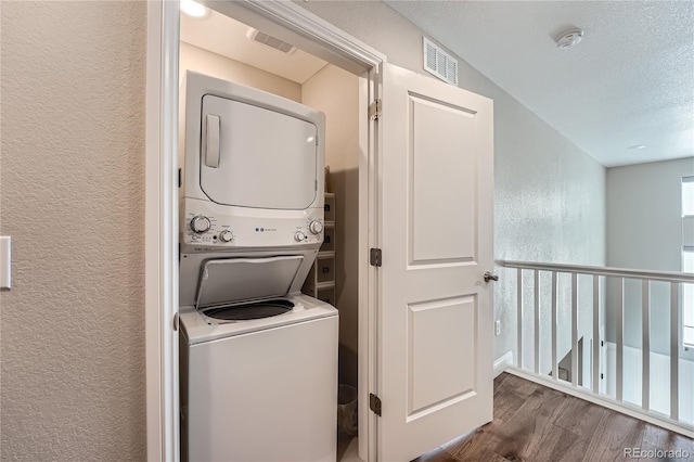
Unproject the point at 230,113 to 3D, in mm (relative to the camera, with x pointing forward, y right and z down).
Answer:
(1278, -506, -511)

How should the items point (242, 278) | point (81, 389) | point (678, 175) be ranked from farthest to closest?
point (678, 175), point (242, 278), point (81, 389)

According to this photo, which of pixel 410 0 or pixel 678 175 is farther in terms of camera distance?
pixel 678 175

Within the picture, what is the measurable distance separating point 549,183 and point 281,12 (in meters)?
3.34

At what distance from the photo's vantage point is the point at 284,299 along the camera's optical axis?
1.60 metres

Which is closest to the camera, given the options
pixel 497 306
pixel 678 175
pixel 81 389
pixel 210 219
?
pixel 81 389

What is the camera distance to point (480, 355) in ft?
5.74

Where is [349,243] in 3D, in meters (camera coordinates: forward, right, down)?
(1.90, 0.02, 0.08)

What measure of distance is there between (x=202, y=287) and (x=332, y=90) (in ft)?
5.01

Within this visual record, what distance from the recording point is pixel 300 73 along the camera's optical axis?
2199 mm

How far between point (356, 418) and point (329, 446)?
14.8 inches

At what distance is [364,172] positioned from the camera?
4.89 ft

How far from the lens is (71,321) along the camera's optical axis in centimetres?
75

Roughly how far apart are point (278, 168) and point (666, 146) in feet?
18.7

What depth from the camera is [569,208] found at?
12.7 ft

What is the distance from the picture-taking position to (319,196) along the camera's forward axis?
5.14 ft

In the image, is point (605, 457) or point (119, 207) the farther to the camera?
point (605, 457)

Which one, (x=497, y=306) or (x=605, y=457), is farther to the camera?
(x=497, y=306)

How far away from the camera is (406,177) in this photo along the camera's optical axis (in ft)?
4.89

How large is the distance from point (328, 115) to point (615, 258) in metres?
6.41

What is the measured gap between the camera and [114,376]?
0.80 metres

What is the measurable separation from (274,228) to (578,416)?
86.6 inches

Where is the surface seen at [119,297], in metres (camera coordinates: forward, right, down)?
(0.81, -0.62, 0.18)
